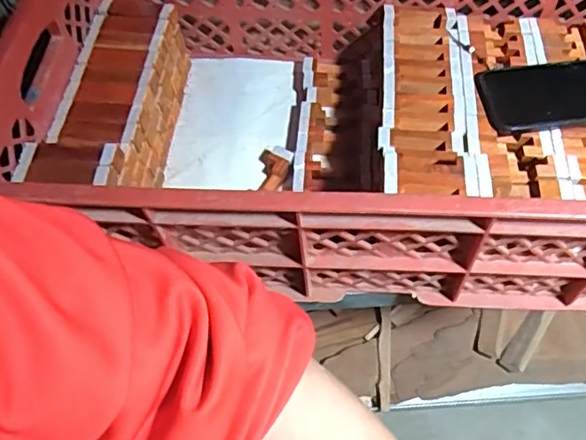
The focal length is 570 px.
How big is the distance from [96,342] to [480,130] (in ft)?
1.286

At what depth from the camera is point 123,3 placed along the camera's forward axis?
61.7 cm

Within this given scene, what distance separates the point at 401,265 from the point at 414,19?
283 mm

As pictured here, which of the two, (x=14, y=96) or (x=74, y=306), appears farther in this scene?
(x=14, y=96)

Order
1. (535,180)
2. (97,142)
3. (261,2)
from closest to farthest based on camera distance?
1. (535,180)
2. (97,142)
3. (261,2)

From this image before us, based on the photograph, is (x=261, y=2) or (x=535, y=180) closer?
(x=535, y=180)

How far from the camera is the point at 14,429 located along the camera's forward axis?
240 millimetres

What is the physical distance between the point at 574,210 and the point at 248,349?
241mm

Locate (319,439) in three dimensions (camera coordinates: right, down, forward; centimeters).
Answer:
(1.5, 11.8, 31.3)

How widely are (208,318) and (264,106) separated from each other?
41.2 centimetres

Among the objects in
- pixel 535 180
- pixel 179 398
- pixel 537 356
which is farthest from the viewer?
pixel 537 356

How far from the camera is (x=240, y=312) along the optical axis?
0.303 meters

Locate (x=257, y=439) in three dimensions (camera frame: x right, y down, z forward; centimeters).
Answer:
(-1.7, 11.2, 30.2)

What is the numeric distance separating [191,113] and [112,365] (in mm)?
451

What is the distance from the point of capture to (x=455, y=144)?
19.99 inches

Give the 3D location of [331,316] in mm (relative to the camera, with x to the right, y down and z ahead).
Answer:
(80, 194, 1167)

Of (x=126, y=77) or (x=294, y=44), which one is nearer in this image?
(x=126, y=77)

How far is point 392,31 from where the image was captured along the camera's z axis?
57.7cm

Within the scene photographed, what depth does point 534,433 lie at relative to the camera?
1169mm

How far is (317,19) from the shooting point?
64.3 cm

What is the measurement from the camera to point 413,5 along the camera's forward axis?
1.969ft

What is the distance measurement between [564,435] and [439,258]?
3.024 feet

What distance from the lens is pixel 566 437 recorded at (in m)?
1.162
